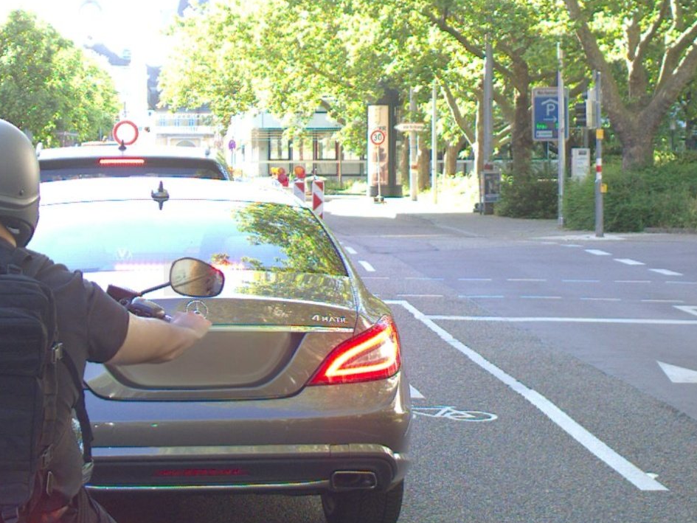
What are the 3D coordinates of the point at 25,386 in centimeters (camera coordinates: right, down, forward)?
(-62, 24, 485)

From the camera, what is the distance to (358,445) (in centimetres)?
919

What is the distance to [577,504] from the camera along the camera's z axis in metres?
11.5

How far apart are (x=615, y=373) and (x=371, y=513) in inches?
350

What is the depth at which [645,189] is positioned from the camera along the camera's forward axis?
183 ft

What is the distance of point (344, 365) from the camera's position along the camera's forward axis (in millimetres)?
8962

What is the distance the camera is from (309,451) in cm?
913

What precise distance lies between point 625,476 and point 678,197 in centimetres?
4316

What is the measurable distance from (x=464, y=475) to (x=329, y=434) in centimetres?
328

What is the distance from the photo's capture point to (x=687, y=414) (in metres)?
15.6

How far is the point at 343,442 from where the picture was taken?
9.15 meters

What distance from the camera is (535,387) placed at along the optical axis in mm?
17188

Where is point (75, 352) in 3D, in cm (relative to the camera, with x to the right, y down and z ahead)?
(-55, 18, 506)

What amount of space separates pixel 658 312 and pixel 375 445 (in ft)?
57.9

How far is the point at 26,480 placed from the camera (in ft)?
15.9

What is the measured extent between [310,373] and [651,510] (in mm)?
2605

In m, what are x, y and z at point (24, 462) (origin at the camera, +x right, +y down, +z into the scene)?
(-0.63, 0.39, 4.89)

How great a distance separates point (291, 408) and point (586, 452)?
4562mm
